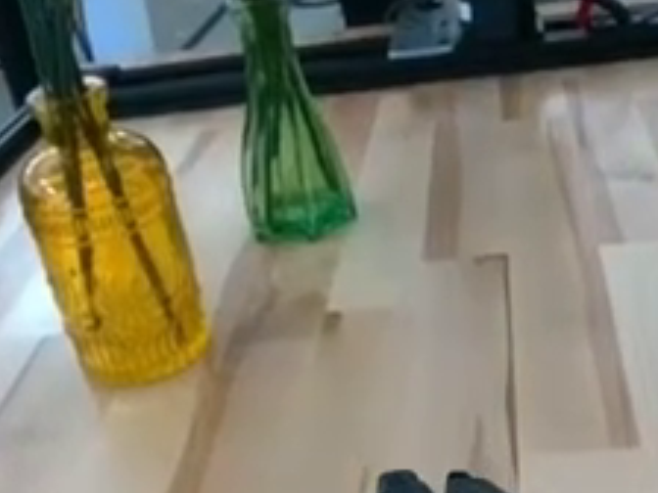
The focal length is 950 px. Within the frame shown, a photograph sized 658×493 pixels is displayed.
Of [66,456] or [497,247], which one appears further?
[497,247]

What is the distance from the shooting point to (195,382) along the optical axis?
42.0cm

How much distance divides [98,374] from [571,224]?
0.25 metres

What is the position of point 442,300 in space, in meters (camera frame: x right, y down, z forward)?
(0.053, 0.026, 0.447)

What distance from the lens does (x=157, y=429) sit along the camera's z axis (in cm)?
39.3

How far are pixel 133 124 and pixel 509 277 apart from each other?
1.324 ft

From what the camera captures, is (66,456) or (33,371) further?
(33,371)

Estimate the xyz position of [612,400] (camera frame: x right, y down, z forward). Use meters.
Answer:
(0.109, 0.059, 0.358)

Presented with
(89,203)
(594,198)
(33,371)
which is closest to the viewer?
(89,203)

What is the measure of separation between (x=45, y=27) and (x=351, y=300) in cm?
18.4

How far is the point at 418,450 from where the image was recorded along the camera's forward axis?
35.3 cm

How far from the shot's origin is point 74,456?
0.39 meters

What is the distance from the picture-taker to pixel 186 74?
2.649 feet

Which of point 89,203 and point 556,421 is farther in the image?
point 89,203

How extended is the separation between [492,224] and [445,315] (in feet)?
0.30

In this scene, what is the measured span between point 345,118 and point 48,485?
0.39 meters

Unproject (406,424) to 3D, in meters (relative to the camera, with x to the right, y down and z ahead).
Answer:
(0.031, 0.070, 0.369)

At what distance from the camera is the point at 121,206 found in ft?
1.32

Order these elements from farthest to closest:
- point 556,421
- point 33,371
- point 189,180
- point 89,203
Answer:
point 189,180 → point 33,371 → point 89,203 → point 556,421

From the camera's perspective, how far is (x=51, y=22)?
1.205 ft

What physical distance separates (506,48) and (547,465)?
1.474 ft

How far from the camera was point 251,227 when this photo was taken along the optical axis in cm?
55.4

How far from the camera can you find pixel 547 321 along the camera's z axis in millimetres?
417
